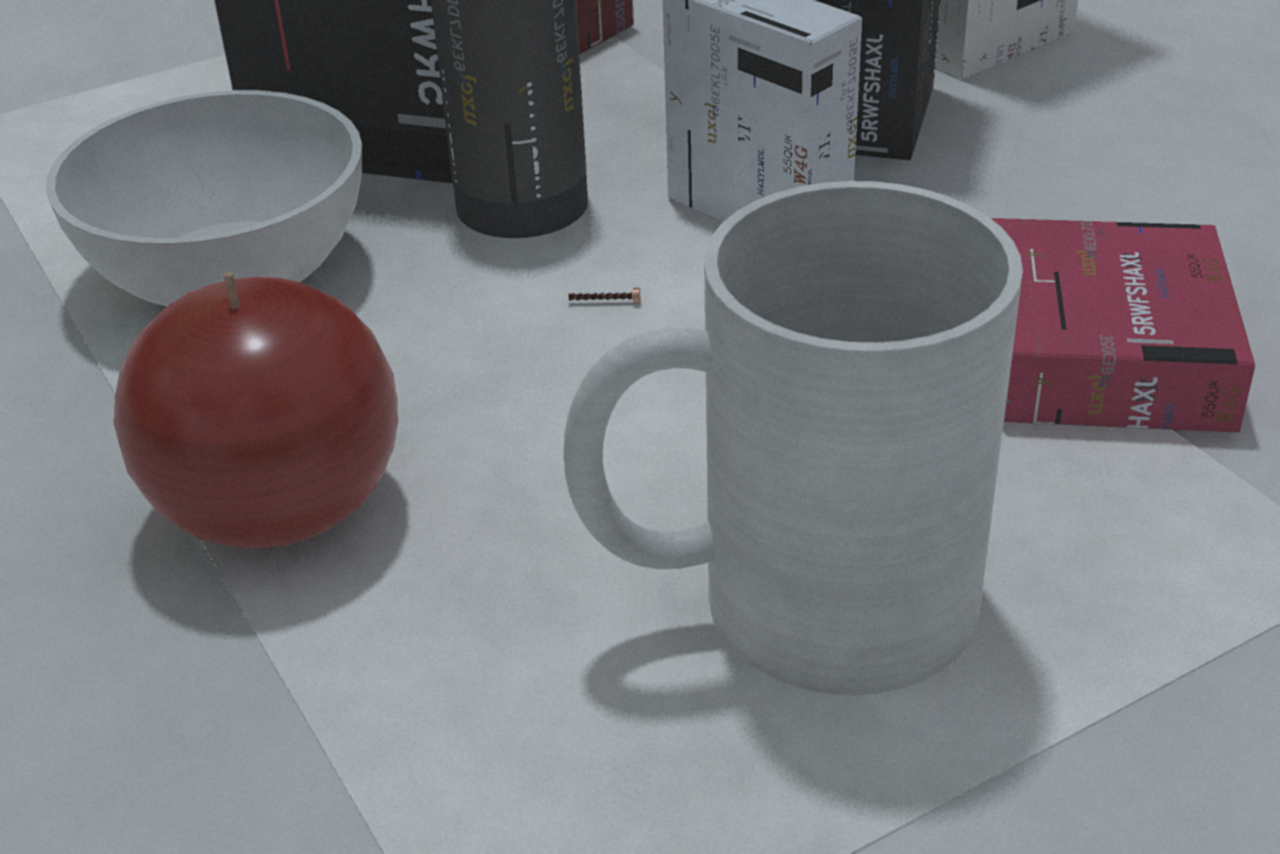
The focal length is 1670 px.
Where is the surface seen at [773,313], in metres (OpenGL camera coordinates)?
(0.035, 0.030, -0.433)

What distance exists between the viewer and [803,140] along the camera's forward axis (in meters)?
0.56

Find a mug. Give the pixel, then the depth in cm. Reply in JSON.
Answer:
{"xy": [832, 431], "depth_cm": 37.6}

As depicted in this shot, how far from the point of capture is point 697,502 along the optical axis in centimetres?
49.0

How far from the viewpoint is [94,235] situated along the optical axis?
0.54 metres

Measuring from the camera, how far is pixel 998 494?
0.49 metres

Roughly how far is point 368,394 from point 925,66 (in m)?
0.30

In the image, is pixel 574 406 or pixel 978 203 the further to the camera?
pixel 978 203

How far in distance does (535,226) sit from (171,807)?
272mm

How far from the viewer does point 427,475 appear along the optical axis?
0.50 meters

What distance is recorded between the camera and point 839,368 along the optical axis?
0.36 meters

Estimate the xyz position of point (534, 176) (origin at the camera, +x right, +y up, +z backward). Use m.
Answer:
(-0.038, 0.090, -0.596)

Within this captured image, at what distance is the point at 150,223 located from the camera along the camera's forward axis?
60.6cm

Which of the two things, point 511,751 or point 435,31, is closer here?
point 511,751

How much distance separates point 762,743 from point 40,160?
0.42 m

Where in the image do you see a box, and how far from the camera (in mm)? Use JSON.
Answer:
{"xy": [1126, 327], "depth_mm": 506}

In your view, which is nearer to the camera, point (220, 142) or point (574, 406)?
point (574, 406)

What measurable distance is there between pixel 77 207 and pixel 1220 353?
14.98 inches

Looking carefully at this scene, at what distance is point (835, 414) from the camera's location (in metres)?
0.37
